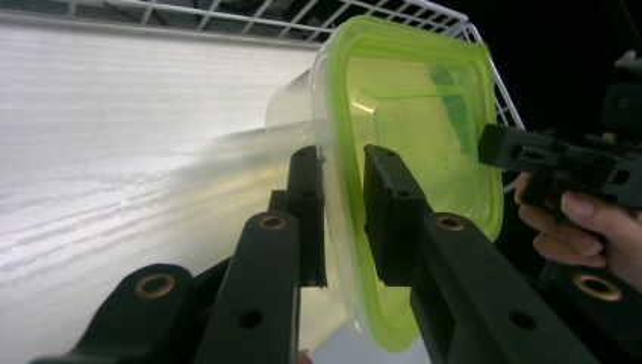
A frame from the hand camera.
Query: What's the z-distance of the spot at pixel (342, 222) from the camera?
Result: 11.0cm
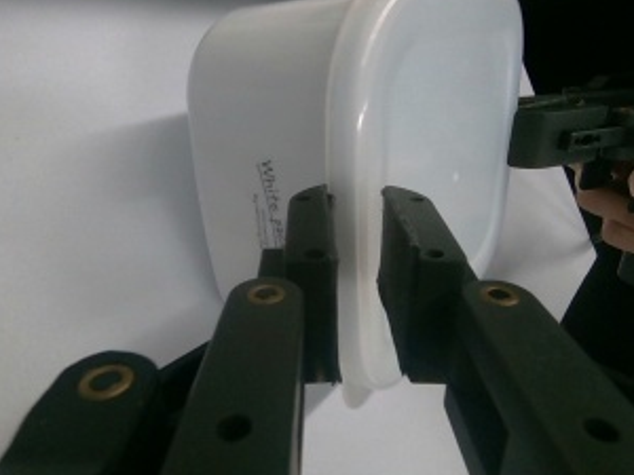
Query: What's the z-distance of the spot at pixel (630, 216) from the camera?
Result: 24.0cm
